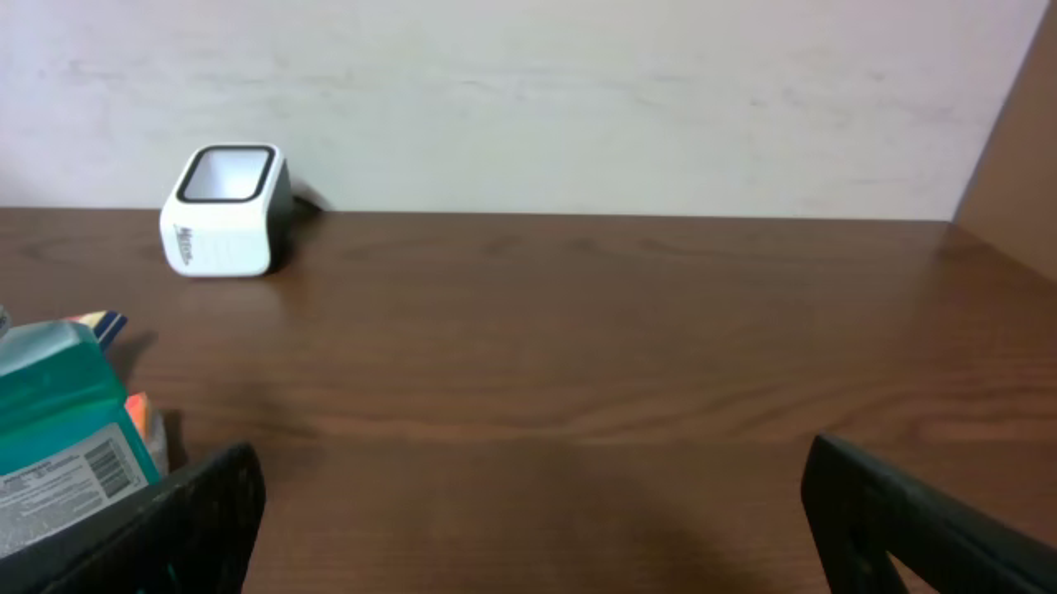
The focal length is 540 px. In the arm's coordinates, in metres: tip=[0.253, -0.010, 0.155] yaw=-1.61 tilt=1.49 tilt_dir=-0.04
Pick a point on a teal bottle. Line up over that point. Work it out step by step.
Teal bottle: pixel (58, 436)
Going straight down, the gripper lands: below the picture
Offset right in the picture ≈ -0.163 m
Offset up in the picture ≈ 0.072 m
Picture right, in the arm's axes = (cos(yaw), sin(yaw)) = (cos(-1.61), sin(-1.61)) = (-0.039, -0.999)
Picture up, in the arm's axes = (-sin(yaw), cos(yaw)) = (0.999, -0.039)
Move = offset right · picture right + offset up · picture up = -0.163 · (-0.039, -0.999) + 0.072 · (0.999, -0.039) = (0.078, 0.160) m
Goal = tip + move = (0.253, -0.010) + (0.078, 0.160) = (0.331, 0.150) m
Length of the move = √(0.078² + 0.160²) = 0.178 m
Lined up to begin with (within 0.02 m)? 0.178 ≥ 0.02, so no
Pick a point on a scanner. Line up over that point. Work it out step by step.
Scanner: pixel (225, 212)
Going straight down, the gripper lands: below the picture
Offset right in the picture ≈ -0.246 m
Offset up in the picture ≈ 0.348 m
Picture right, in the arm's axes = (cos(yaw), sin(yaw)) = (cos(-1.61), sin(-1.61)) = (-0.039, -0.999)
Picture up, in the arm's axes = (-sin(yaw), cos(yaw)) = (0.999, -0.039)
Move = offset right · picture right + offset up · picture up = -0.246 · (-0.039, -0.999) + 0.348 · (0.999, -0.039) = (0.357, 0.232) m
Goal = tip + move = (0.253, -0.010) + (0.357, 0.232) = (0.610, 0.222) m
Length of the move = √(0.357² + 0.232²) = 0.426 m
Lined up to begin with (within 0.02 m)? 0.426 ≥ 0.02, so no
